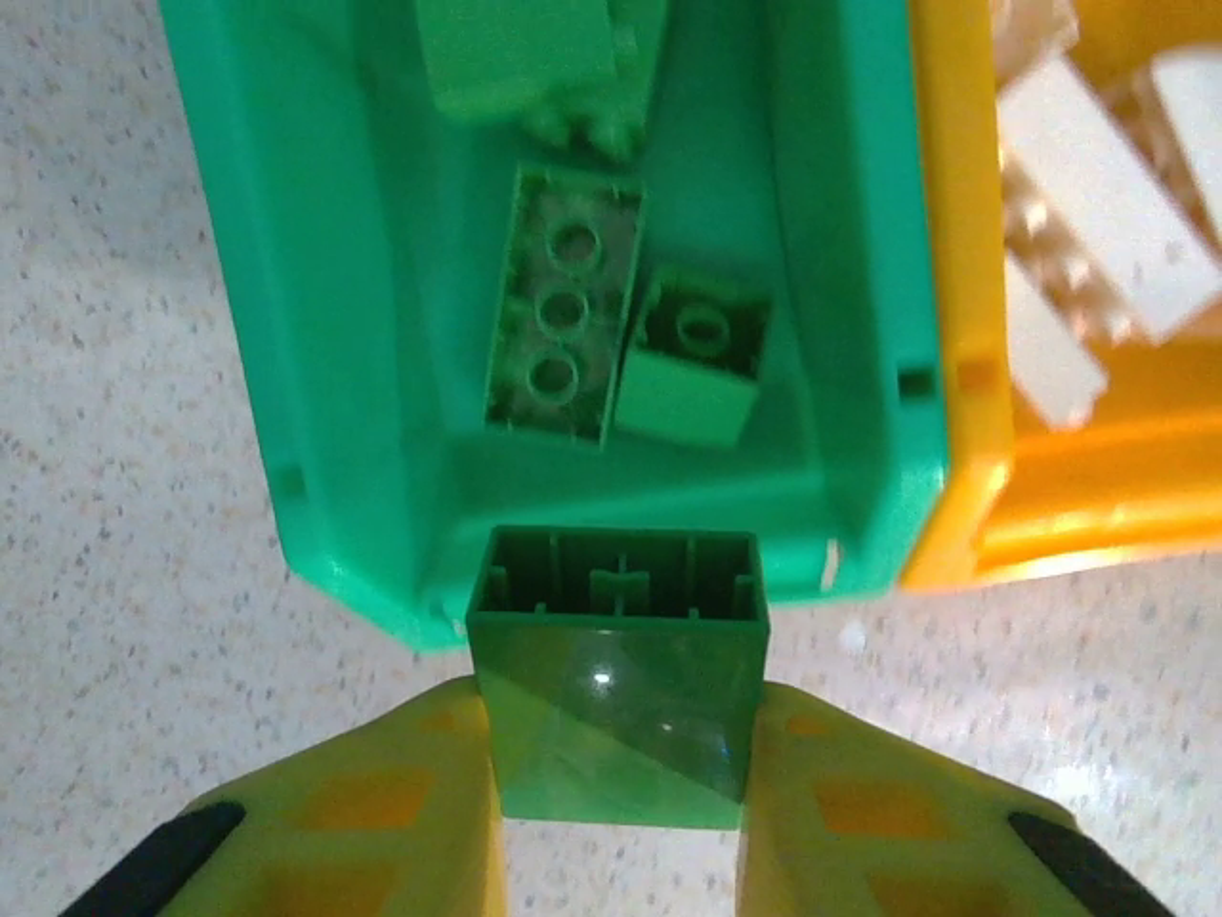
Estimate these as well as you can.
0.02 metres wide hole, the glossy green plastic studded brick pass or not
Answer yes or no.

No.

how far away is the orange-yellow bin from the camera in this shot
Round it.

Roughly 0.16 metres.

